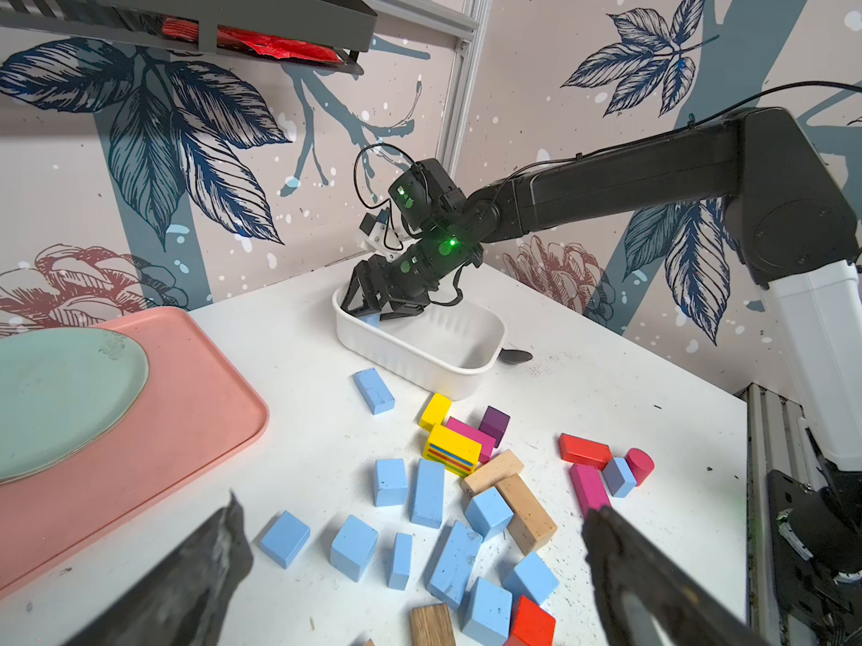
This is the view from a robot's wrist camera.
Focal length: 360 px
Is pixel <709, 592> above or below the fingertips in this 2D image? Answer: In the 2D image, pixel <709, 592> is below the fingertips.
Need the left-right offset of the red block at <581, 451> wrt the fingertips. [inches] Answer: 8.2 inches to the right.
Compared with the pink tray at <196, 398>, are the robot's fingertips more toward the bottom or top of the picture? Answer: The robot's fingertips are nearer the bottom of the picture than the pink tray at <196, 398>.
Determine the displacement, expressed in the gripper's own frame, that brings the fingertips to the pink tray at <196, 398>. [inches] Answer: The TCP reaches the pink tray at <196, 398> after a tool-frame translation of 9.7 inches to the left, 7.0 inches down and 10.6 inches forward.
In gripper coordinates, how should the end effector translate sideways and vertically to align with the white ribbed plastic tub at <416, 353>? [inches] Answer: You'd move 0.2 inches to the right and 6.3 inches down.
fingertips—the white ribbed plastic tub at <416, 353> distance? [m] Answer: approx 0.364 meters
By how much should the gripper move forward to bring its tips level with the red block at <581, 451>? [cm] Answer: About 26.4 centimeters along the axis.
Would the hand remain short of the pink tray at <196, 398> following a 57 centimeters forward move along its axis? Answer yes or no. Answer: no
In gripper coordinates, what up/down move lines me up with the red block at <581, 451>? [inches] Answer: The TCP, moving up or down in gripper coordinates to center on the red block at <581, 451>, needs to go 9.9 inches down.
